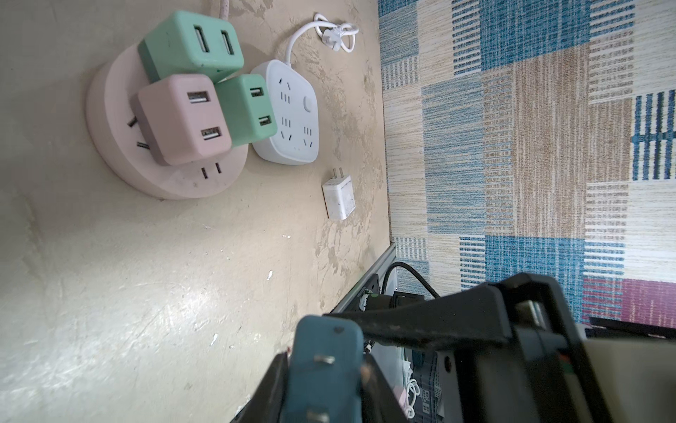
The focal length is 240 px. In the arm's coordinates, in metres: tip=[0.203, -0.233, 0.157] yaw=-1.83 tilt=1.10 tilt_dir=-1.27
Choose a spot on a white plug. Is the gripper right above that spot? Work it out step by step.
White plug: at (339, 192)
Spot straight below the gripper: (322, 341)
Gap right in the image: about 0.246 m
Gap up in the image: about 0.074 m
Image right, in the arm's axes = (cos(yaw), sin(yaw)) = (cos(-1.83), sin(-1.83)) = (-0.256, -0.967)
Image up, in the arm's axes = (-sin(yaw), cos(yaw)) = (0.967, -0.256)
Move = gap right * image right + gap up * image up = 0.246 * (-0.256, -0.967) + 0.074 * (0.967, -0.256) = (0.009, -0.257) m
Goal = tip + move = (0.203, -0.233) + (0.009, -0.257) = (0.212, -0.490) m
Distance to move = sqrt(0.009^2 + (-0.257)^2) = 0.257 m
Lined up (within 0.02 m)? 0.257 >= 0.02, so no
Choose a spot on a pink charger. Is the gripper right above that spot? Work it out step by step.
Pink charger: at (174, 106)
Spot straight below the gripper: (322, 341)
Gap right in the image: about -0.018 m
Gap up in the image: about 0.098 m
Image right, in the arm's axes = (cos(yaw), sin(yaw)) = (cos(-1.83), sin(-1.83)) = (-0.256, -0.967)
Image up, in the arm's axes = (-sin(yaw), cos(yaw)) = (0.967, -0.256)
Move = gap right * image right + gap up * image up = -0.018 * (-0.256, -0.967) + 0.098 * (0.967, -0.256) = (0.099, -0.008) m
Goal = tip + move = (0.203, -0.233) + (0.099, -0.008) = (0.302, -0.241) m
Distance to move = sqrt(0.099^2 + (-0.008)^2) = 0.099 m
Lined up (within 0.02 m)? 0.099 >= 0.02, so no
